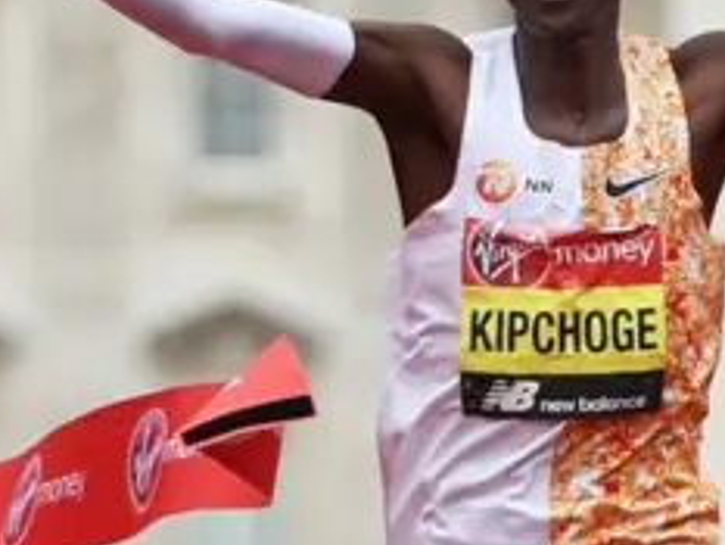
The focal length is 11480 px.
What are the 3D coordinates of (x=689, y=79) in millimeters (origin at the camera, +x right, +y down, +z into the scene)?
(462, -273, 16250)

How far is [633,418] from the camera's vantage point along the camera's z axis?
15.9 m

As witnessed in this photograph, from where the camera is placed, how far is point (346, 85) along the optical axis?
16.1m

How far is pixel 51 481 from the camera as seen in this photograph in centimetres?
1591

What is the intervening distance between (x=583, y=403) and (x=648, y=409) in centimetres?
12

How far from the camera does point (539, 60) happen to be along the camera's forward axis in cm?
1610

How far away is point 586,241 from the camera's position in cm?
1596

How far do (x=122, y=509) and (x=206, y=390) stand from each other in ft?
0.66

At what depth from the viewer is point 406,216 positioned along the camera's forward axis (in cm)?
1611

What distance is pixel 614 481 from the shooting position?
52.1 feet

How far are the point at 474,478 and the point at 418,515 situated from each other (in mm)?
98

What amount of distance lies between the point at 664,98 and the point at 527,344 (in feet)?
1.53

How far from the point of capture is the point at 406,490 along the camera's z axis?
15956 millimetres

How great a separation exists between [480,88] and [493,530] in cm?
70

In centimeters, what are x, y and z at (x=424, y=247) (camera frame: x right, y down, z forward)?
(9, -3, 1607)

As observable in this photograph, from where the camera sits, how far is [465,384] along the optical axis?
15.9 meters

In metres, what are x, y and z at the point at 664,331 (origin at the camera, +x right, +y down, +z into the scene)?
(0.42, 0.08, 16.00)

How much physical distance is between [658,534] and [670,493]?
3.5 inches
